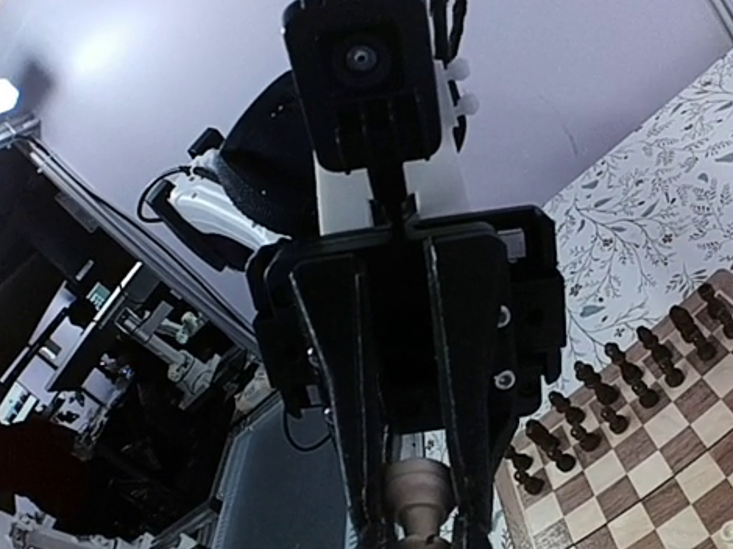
- the spot at [180, 147] camera distance: 827 millimetres
- the spot at [133, 72] depth from viewpoint: 767 millimetres
- camera depth of the spot at [471, 77]: 758 millimetres
